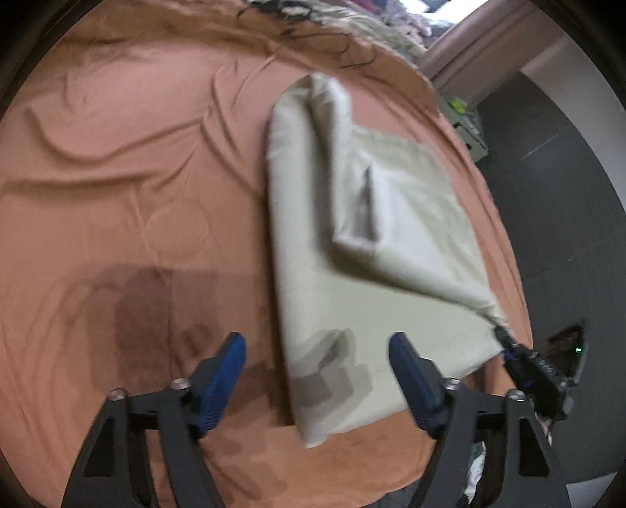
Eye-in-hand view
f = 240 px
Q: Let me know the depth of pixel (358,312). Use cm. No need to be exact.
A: 17
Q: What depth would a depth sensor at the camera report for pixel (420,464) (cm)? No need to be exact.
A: 19
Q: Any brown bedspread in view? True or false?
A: True
